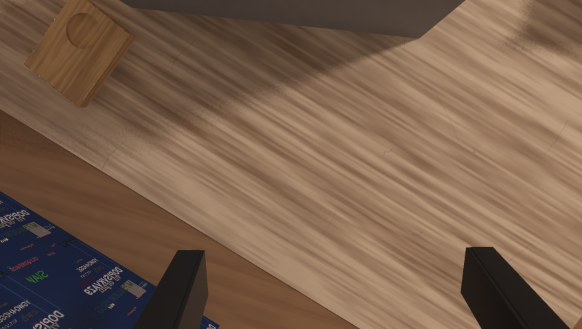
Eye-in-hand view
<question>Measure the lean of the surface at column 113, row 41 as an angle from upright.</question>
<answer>90 deg</answer>
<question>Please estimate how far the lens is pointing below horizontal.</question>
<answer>83 deg</answer>
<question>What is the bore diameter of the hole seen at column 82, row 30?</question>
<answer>2.4 centimetres</answer>
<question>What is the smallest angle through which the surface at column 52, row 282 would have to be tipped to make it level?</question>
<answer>90 deg</answer>
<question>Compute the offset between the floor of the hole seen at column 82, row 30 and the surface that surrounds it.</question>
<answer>0.4 centimetres</answer>
